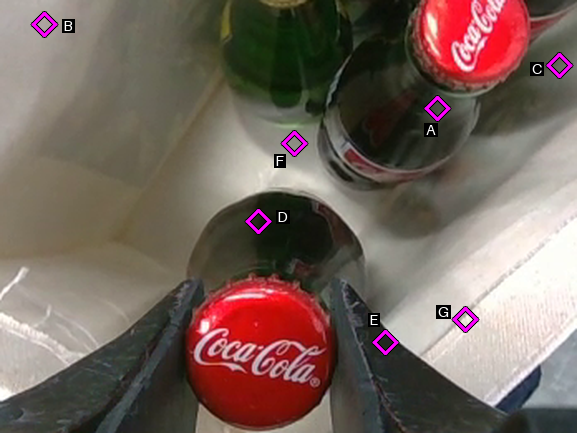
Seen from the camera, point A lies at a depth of 19.4 cm.
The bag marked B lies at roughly 20.3 cm from the camera.
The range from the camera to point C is 28.7 cm.
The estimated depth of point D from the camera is 19.2 cm.
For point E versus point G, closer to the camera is point E.
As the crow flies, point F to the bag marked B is 20.9 cm.
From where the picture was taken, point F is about 39.5 cm away.
